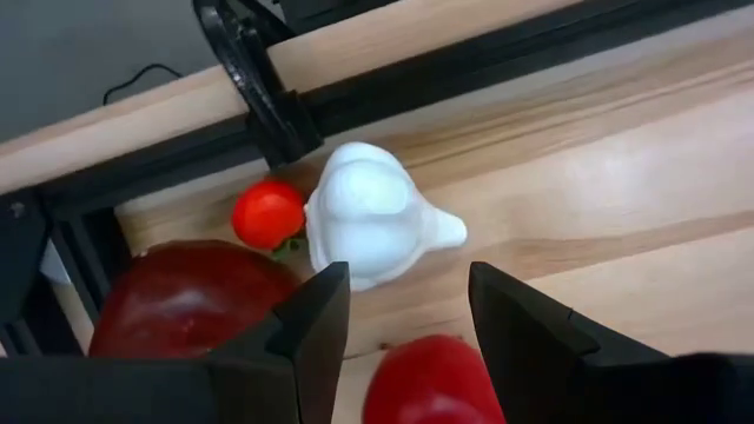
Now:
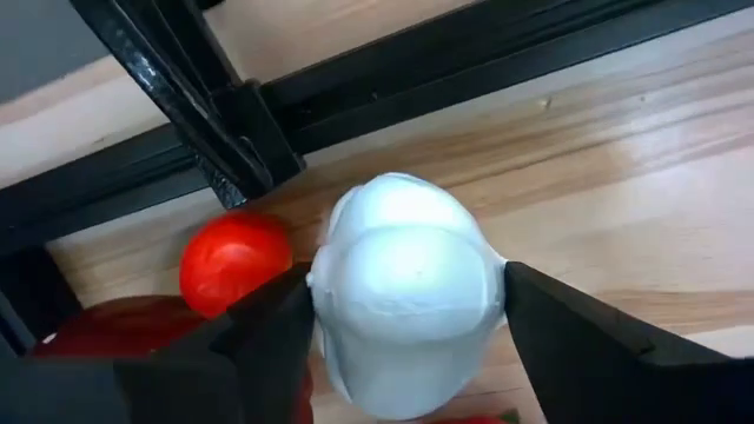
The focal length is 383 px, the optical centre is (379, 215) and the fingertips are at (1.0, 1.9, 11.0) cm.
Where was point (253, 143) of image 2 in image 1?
[294, 126]
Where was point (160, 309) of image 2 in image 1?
[214, 244]
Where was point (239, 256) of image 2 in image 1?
[276, 202]
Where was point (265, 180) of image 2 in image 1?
[299, 150]
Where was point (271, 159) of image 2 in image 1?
[303, 137]
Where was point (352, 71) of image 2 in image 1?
[358, 86]
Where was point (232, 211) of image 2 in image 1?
[267, 178]
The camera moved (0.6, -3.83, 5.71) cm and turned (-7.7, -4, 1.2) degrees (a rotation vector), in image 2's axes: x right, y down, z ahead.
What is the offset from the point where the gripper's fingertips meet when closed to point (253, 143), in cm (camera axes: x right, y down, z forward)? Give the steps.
In image 1: (294, 126)
Lens distortion: small
Corrected for the turn = (294, 126) rotated by (7.7, 4, -1.2) degrees = (316, 73)
Disparity in y = 73 - 143 = -70 px
Pixels from centre = 73 - 215 = -142 px
Depth = (focal length × move down - pixels from centre × move ahead) / disparity = (383 × (-3.83) - (-142) × 5.71) / (-70) = (-1466.89 - (-810.82)) / (-70) = -656.07 / (-70) = 9.4 cm
Right of the camera = (x - centre x) × depth / focal length = (253 - 379) × 9.4 / 383 = -3.1 cm
Down from the camera = (y - centre y) × depth / focal length = (143 - 215) × 9.4 / 383 = -1.8 cm
Offset = (right, down, depth) - fingertips = (-3.1, -1.8, 9.4) - (1.0, 1.9, 11.0) = (-4.1, -3.7, -1.6) cm
Between the fingers? no
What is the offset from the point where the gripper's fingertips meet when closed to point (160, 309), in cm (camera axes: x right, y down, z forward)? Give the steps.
In image 1: (214, 244)
Lens distortion: small
Corrected for the turn = (214, 244) rotated by (7.7, 4, -1.2) degrees = (245, 195)
Disparity in y = 195 - 309 = -114 px
Pixels from centre = 195 - 215 = -20 px
Depth = (focal length × move down - pixels from centre × move ahead) / disparity = (383 × (-3.83) - (-20) × 5.71) / (-114) = (-1466.89 - (-114.2)) / (-114) = -1352.69 / (-114) = 11.9 cm
Right of the camera = (x - centre x) × depth / focal length = (160 - 379) × 11.9 / 383 = -6.8 cm
Down from the camera = (y - centre y) × depth / focal length = (309 - 215) × 11.9 / 383 = 2.9 cm
Offset = (right, down, depth) - fingertips = (-6.8, 2.9, 11.9) - (1.0, 1.9, 11.0) = (-7.8, 1.0, 0.9) cm
Between the fingers? no
